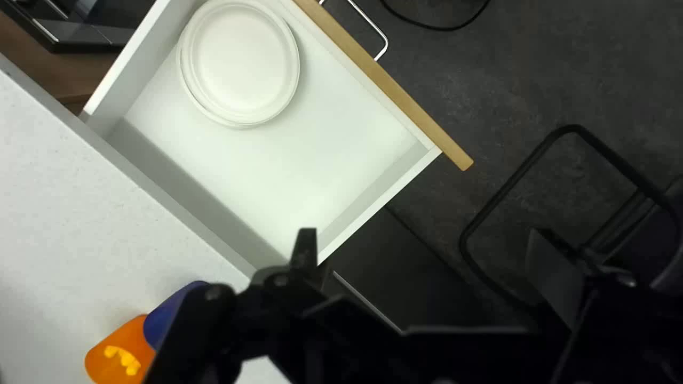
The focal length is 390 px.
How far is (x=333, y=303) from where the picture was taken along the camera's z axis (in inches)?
3.86

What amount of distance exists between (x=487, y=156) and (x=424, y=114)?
0.92m

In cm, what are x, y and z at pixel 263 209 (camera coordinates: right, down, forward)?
(-13.5, 2.7, 66.0)

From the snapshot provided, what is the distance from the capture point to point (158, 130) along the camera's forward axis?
627mm

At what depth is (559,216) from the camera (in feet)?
4.48

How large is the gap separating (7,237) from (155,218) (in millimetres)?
216

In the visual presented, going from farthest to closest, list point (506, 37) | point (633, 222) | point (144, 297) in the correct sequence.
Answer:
point (506, 37) > point (633, 222) > point (144, 297)

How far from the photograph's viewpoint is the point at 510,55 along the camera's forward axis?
4.017 feet

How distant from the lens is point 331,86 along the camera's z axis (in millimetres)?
581

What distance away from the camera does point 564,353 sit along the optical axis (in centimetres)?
7.7

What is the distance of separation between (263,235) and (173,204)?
0.593 ft

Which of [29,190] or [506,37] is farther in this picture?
[506,37]

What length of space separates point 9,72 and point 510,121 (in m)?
1.25

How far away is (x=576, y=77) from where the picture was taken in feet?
4.04

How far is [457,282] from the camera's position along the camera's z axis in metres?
1.41

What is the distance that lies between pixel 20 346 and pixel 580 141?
1.50m

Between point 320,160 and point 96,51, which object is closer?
point 320,160

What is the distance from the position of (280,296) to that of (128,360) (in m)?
0.48

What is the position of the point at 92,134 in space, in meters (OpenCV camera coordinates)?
(-0.322, -0.075, 0.502)

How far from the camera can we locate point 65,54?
625mm

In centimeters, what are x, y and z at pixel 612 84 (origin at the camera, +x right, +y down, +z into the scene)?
(84.5, -34.2, 123.1)

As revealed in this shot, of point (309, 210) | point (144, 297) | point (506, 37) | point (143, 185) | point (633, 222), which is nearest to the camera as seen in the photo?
point (143, 185)

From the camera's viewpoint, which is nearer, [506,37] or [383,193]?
[383,193]
